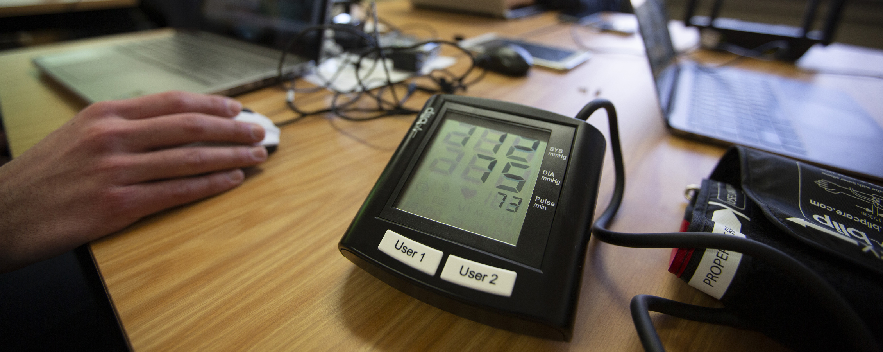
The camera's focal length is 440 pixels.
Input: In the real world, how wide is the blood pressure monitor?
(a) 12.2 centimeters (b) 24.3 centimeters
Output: a
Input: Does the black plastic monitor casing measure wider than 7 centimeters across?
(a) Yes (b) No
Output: a
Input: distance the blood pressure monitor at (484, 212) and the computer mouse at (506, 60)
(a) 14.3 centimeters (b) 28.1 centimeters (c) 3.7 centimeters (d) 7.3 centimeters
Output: b
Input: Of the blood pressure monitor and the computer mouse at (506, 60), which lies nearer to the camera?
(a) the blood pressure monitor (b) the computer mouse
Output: a
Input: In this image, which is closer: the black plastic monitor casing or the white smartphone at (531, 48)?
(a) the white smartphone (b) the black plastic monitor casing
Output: b
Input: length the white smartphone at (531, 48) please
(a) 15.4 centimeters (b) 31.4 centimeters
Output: a
